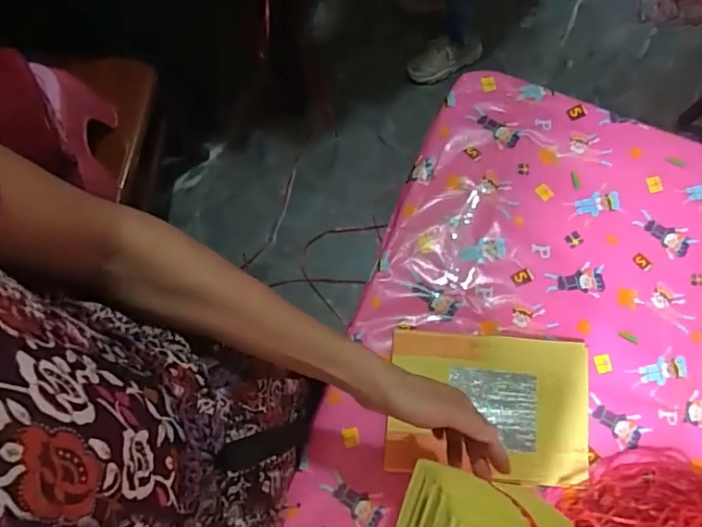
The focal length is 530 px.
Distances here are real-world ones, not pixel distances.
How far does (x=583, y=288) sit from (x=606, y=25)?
4.196ft

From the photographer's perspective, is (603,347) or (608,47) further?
(608,47)

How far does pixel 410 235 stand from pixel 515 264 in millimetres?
135

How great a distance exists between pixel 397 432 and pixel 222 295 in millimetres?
296

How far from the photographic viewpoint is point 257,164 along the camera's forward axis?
5.009 ft

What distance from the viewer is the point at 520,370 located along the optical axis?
61.3cm

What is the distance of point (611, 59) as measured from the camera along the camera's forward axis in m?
1.580

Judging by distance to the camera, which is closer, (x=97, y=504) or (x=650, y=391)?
(x=97, y=504)

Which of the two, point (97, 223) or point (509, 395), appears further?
point (509, 395)

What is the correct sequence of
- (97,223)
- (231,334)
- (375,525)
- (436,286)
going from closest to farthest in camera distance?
(97,223), (231,334), (375,525), (436,286)

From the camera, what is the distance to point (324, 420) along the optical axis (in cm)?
62.2

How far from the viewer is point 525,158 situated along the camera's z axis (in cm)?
68.8

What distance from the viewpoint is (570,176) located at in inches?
26.71

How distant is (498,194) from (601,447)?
0.327 metres

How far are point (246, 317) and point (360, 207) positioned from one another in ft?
4.174

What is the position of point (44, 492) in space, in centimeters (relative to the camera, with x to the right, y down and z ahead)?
(-11.5, 8.6, 21.2)

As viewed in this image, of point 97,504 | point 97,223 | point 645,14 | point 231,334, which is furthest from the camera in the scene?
point 645,14

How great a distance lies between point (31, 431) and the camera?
0.212 meters

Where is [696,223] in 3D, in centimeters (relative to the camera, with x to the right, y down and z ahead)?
(44.4, -5.1, 65.4)

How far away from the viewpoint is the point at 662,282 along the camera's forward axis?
63.9 centimetres

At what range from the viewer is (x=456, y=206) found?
677mm

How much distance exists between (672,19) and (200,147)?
4.705 ft

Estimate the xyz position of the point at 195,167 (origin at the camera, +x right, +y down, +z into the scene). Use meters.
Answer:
(-0.427, -0.268, 1.523)
